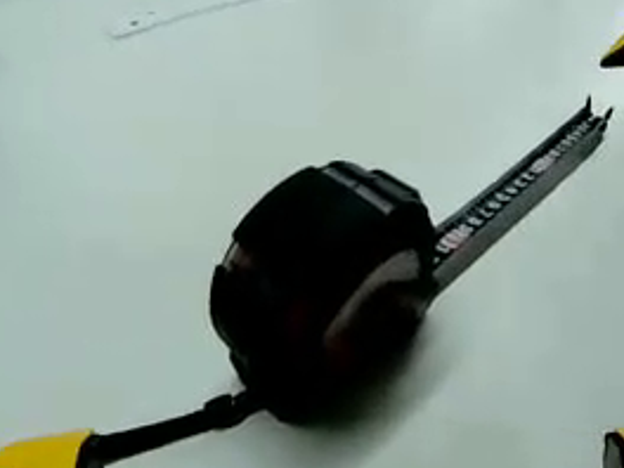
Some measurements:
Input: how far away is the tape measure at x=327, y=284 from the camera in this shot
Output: about 5.7 inches
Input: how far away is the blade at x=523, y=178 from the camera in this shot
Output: about 11.4 inches
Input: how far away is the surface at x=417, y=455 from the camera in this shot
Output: about 7.1 inches
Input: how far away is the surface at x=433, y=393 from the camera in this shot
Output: about 7.9 inches
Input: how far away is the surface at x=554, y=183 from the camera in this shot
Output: about 11.8 inches
